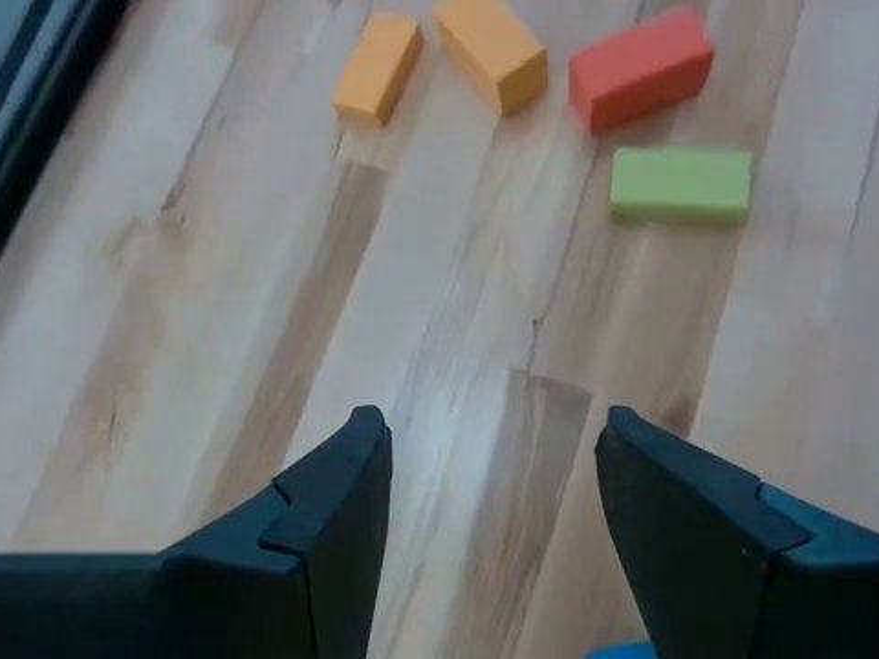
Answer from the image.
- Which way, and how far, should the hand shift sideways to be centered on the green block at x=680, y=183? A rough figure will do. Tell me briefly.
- About 0.10 metres to the right.
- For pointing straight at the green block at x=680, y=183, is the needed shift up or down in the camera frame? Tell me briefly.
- Up from the camera's view.
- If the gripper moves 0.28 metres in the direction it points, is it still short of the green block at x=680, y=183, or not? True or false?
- false
